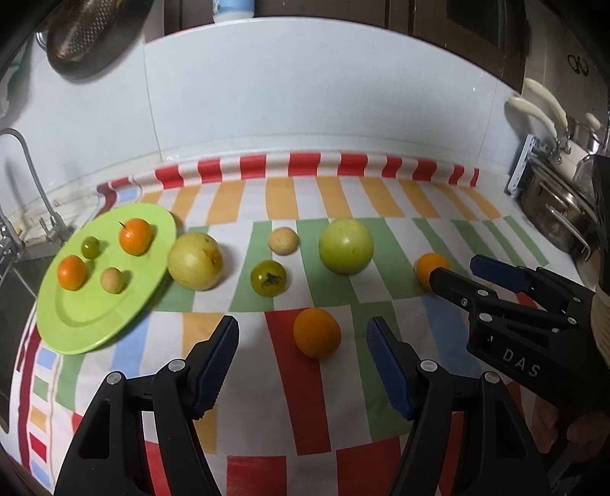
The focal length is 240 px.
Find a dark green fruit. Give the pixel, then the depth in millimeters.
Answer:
(268, 277), 179 millimeters

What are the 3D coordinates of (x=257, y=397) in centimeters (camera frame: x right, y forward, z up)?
(-3.0, 13.5, -9.2)

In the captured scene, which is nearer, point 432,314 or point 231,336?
point 231,336

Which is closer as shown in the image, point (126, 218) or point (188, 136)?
point (126, 218)

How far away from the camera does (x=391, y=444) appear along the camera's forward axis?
0.361ft

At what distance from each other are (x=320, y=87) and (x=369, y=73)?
79 mm

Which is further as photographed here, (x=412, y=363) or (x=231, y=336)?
(x=231, y=336)

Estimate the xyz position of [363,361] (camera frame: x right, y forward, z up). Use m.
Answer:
(0.044, 0.155, -0.074)

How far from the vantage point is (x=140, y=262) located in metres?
0.207

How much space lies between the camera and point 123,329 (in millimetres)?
158

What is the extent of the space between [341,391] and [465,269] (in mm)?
194

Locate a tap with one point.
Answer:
(34, 183)

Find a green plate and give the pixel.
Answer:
(88, 324)

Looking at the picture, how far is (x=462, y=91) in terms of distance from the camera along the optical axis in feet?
0.832

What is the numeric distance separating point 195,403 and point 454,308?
0.217 metres

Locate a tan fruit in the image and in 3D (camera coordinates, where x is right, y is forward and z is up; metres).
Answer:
[283, 240], at (-0.017, 0.214, 0.017)

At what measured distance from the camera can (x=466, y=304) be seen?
4.27 inches

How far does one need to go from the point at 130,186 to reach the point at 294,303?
0.345 meters

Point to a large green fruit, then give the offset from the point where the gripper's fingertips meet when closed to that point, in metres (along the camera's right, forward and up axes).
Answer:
(346, 246), offset (0.036, 0.059, 0.045)

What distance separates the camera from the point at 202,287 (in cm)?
18.1

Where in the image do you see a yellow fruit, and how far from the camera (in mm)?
(195, 261), 168 mm

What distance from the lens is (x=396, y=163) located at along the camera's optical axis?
1.092 ft

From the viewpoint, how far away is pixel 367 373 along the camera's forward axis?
14.8 cm
